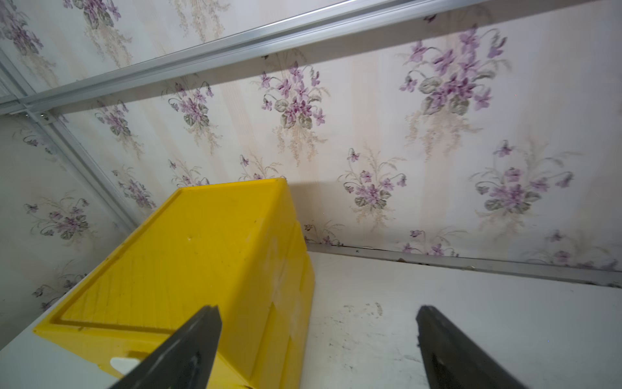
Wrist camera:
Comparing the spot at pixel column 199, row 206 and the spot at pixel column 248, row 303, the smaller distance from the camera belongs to the spot at pixel column 248, row 303.
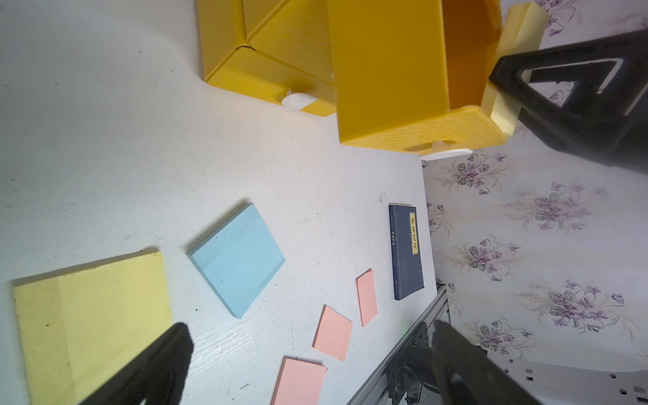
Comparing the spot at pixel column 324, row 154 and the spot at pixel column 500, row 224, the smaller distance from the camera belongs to the spot at pixel column 324, row 154.
